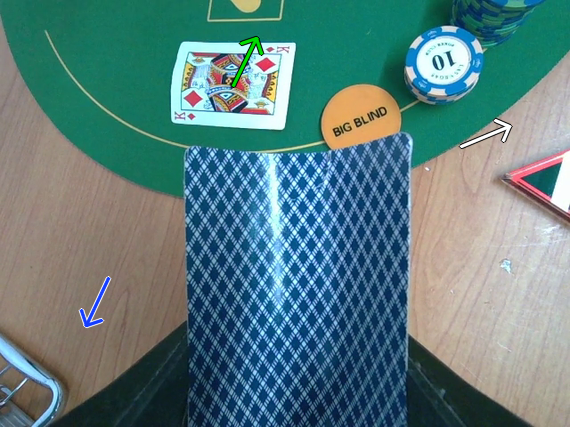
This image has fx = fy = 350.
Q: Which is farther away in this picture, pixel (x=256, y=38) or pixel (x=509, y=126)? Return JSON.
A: {"value": "pixel (x=256, y=38)"}
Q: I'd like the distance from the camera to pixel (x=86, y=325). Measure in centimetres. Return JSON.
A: {"value_cm": 25}
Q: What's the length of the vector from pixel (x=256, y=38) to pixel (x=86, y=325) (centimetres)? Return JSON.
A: {"value_cm": 24}
